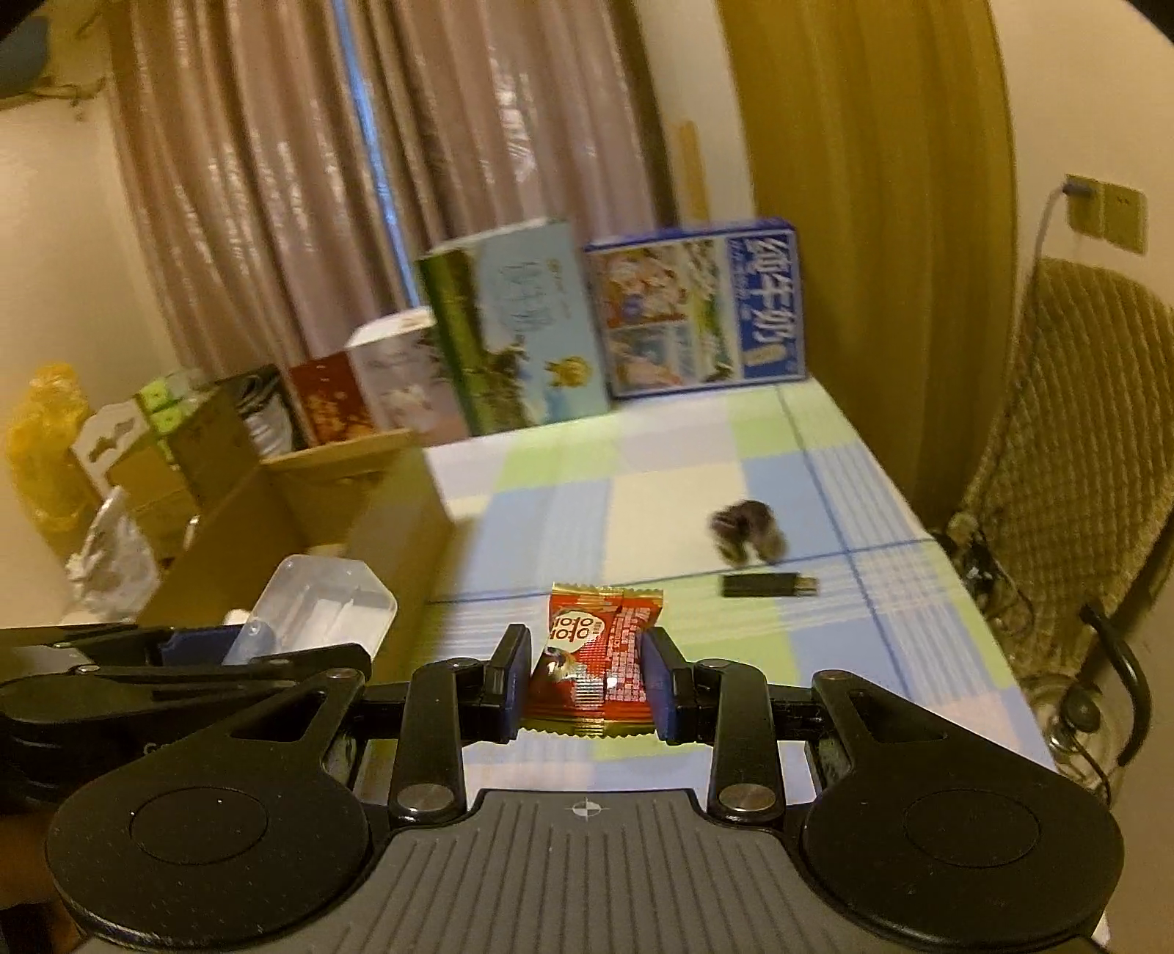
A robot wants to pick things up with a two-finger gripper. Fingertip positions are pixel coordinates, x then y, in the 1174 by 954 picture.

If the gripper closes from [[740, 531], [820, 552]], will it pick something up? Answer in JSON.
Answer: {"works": false, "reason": "finger_hits_object"}

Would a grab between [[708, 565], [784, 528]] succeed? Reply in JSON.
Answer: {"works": true}

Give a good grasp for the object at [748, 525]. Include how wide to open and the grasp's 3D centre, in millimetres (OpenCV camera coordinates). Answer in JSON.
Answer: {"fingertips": [[702, 541], [786, 539]], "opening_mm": 77, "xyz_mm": [145, 28, 484]}

